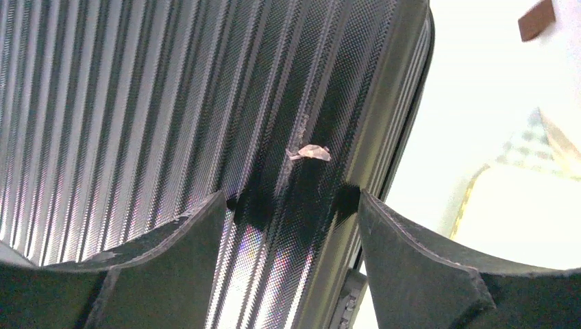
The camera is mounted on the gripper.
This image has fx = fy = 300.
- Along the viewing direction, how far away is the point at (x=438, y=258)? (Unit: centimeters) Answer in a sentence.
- The distance between the lens and the point at (x=438, y=258) is 6.9 cm.
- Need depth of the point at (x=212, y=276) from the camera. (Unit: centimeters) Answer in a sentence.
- In camera coordinates, the point at (x=212, y=276) has a depth of 12.3 cm.
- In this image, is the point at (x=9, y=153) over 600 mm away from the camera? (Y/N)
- N
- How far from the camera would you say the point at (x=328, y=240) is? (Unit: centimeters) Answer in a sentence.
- In camera coordinates, the point at (x=328, y=240) has a depth of 13.7 cm.
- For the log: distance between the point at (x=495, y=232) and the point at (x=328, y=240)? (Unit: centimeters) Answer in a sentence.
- The estimated distance from the point at (x=328, y=240) to the point at (x=495, y=232) is 24.1 cm.
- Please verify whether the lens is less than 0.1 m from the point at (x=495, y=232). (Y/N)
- N
